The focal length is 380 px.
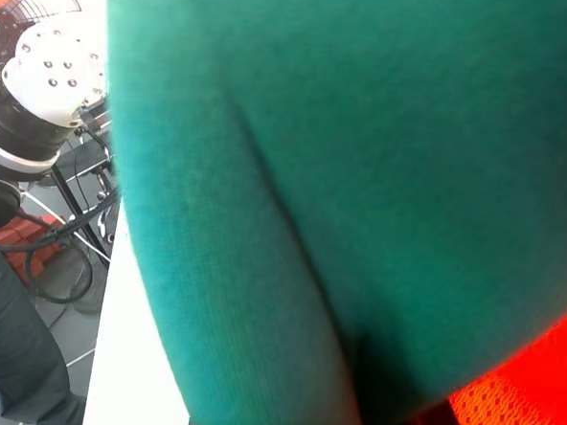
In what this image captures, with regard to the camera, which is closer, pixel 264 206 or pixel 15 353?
pixel 264 206

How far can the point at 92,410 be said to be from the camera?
260 millimetres

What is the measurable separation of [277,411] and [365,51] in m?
0.055

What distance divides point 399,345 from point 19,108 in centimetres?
26.2

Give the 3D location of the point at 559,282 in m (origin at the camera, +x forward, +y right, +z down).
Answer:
(0.061, 0.045, 0.011)

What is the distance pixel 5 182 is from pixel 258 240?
11.01 inches

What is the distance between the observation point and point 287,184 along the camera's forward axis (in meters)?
0.058

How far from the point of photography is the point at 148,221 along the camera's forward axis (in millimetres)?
58

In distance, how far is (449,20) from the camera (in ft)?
0.180

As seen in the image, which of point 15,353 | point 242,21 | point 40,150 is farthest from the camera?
point 15,353

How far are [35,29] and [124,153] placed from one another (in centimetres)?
21.3

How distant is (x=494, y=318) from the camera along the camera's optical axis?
6.1cm

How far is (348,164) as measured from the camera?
0.057 meters

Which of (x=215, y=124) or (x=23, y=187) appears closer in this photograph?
(x=215, y=124)

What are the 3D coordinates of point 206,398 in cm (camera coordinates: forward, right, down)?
(5.7, -1.2, 2.9)

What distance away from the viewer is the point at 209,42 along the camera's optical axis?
5.6cm

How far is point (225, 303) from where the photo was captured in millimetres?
55

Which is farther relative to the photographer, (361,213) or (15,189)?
(15,189)

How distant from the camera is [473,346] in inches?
2.43

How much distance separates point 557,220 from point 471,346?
24mm

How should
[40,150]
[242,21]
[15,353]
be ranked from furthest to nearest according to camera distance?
[15,353] → [40,150] → [242,21]

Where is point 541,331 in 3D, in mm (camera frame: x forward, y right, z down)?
(65, 45, 21)

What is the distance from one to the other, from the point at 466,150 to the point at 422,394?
41 mm
